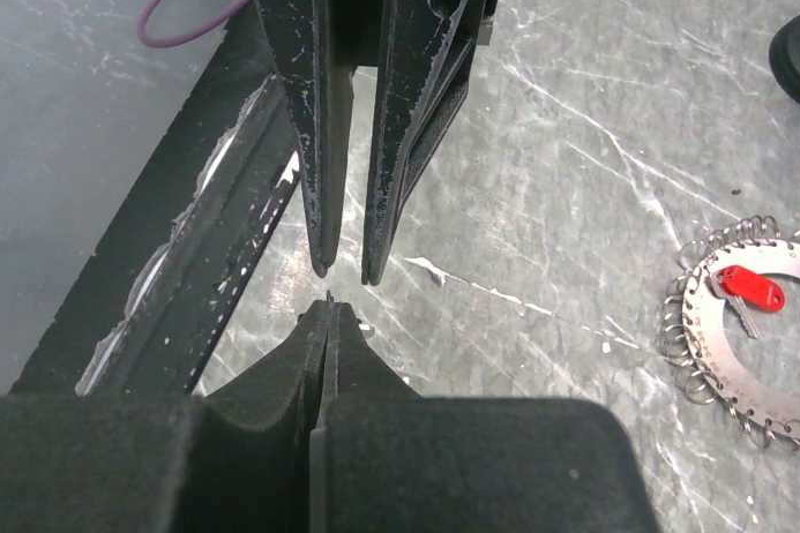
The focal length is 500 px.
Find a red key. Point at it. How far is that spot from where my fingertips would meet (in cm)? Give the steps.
Where the fingertips would meet: pixel (330, 316), depth ≈ 14.9 cm
Red key: pixel (742, 284), depth ≈ 35.0 cm
Ahead = object depth - fingertip depth = 35.0 - 14.9 = 20.1 cm
Right of the fingertips ≈ 28.4 cm
Down from the fingertips ≈ 0.3 cm
Total distance = sqrt(ahead^2 + right^2 + down^2) = sqrt(20.1^2 + 28.4^2 + 0.3^2) = 34.8 cm
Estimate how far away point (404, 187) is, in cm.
14.8
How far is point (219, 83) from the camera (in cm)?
42.9
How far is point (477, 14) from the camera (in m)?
0.143
